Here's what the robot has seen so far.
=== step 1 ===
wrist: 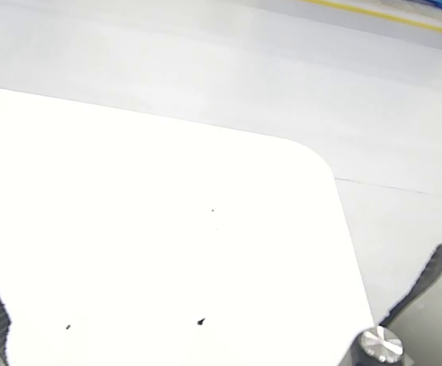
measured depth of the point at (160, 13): 2.1 m.
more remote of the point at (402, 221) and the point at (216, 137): The point at (402, 221).
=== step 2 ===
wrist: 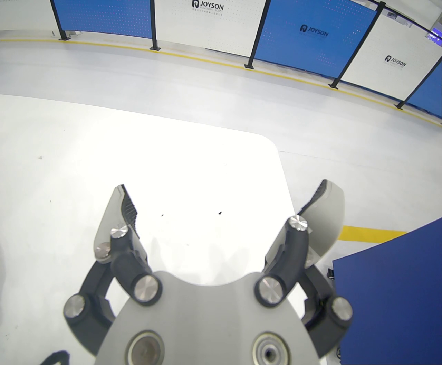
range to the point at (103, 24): 2.1 m.
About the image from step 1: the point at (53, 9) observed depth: 1.9 m.
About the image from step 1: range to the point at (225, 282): 0.3 m.
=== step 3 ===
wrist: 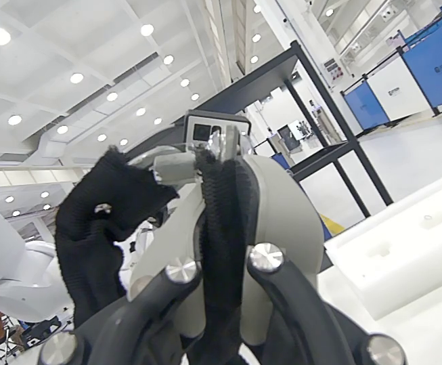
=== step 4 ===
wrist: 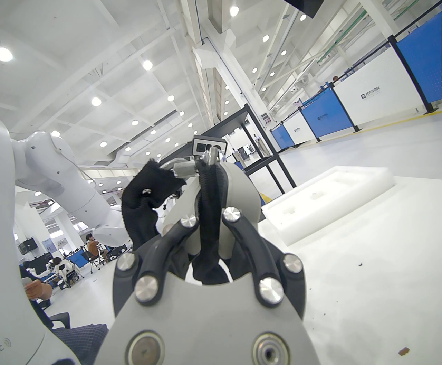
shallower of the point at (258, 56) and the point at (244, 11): The point at (244, 11).
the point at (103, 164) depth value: 6.6 m.
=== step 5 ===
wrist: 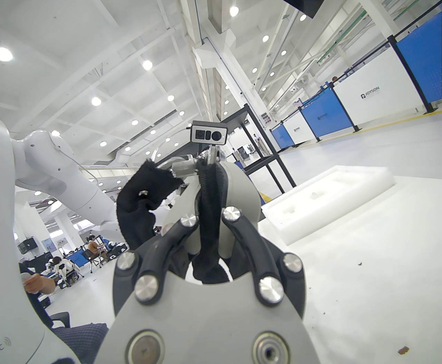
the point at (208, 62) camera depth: 4.2 m.
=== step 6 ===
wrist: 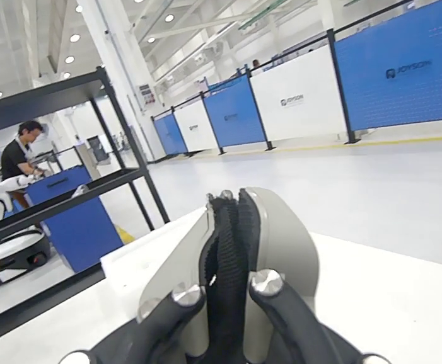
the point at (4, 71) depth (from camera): 6.1 m.
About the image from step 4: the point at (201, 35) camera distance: 3.9 m.
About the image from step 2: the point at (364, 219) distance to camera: 1.1 m.
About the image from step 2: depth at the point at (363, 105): 2.4 m.
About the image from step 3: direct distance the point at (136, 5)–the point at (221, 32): 1.7 m.
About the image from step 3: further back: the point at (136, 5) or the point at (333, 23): The point at (333, 23).
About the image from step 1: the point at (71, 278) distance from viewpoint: 0.3 m.
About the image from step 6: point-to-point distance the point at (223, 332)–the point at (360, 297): 0.3 m.
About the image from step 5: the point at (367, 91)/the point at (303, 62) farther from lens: The point at (303, 62).
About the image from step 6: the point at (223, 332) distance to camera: 0.1 m.
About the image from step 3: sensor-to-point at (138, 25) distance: 5.4 m.
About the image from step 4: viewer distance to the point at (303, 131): 4.4 m.
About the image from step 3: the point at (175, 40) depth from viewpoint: 6.4 m.
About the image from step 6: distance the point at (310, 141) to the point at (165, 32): 3.8 m.
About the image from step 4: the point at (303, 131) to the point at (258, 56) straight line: 3.2 m.
